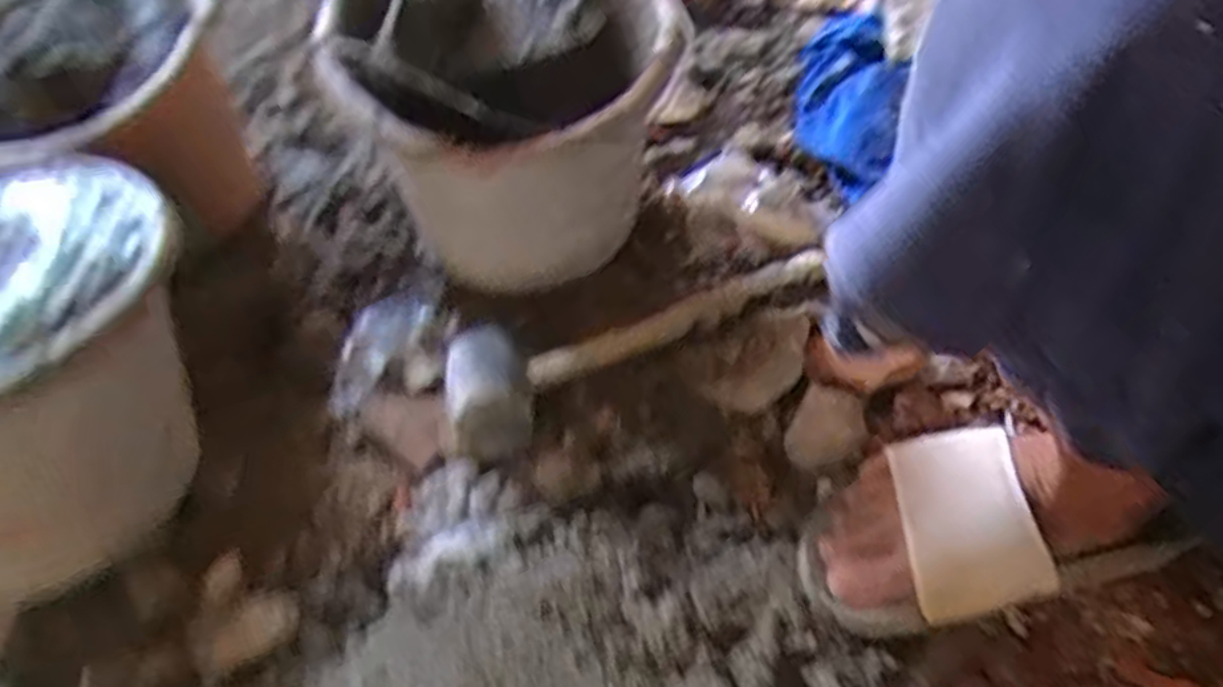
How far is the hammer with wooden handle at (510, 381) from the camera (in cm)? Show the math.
Opposite edges: (455, 453), (817, 250)
Real size ≈ 31.0 cm
Apparent size = √((817 − 455)² + (453 − 250)²) = 415 px
Focal length ≈ 850 px
Distance = focal length × real size / apparent size = 850 × 31.0 / 415 = 63.5 cm
